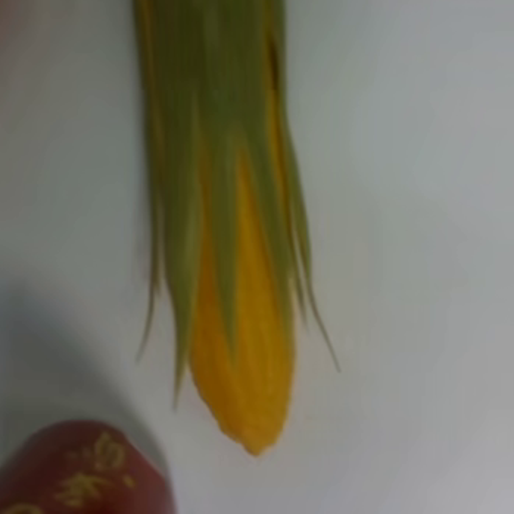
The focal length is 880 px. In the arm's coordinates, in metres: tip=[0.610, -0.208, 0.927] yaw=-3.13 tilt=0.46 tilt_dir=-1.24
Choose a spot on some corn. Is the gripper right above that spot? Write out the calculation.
Corn: pixel (215, 192)
Going straight down, the gripper lands at: (303, 280)
Error right in the picture ≈ -0.025 m
Error up in the picture ≈ 0.029 m
Picture right, in the arm's axes = (cos(yaw), sin(yaw)) = (cos(-3.13), sin(-3.13)) = (-1.000, -0.012)
Picture up, in the arm's axes = (-sin(yaw), cos(yaw)) = (0.012, -1.000)
Move = error right × picture right + error up × picture up = -0.025 × (-1.000, -0.012) + 0.029 × (0.012, -1.000) = (0.025, -0.029) m
Goal = tip + move = (0.610, -0.208) + (0.025, -0.029) = (0.635, -0.237) m
Distance to move = √(0.025² + (-0.029)²) = 0.038 m
Lined up (within 0.02 m)? 0.038 ≥ 0.02, so no
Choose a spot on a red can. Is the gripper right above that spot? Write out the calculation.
Red can: pixel (72, 477)
Going straight down, the gripper lands at: (303, 280)
Error right in the picture ≈ -0.069 m
Error up in the picture ≈ -0.056 m
Picture right, in the arm's axes = (cos(yaw), sin(yaw)) = (cos(-3.13), sin(-3.13)) = (-1.000, -0.012)
Picture up, in the arm's axes = (-sin(yaw), cos(yaw)) = (0.012, -1.000)
Move = error right × picture right + error up × picture up = -0.069 × (-1.000, -0.012) + (-0.056) × (0.012, -1.000) = (0.068, 0.057) m
Goal = tip + move = (0.610, -0.208) + (0.068, 0.057) = (0.678, -0.151) m
Distance to move = √(0.068² + 0.057²) = 0.089 m
Lined up (within 0.02 m)? 0.089 ≥ 0.02, so no
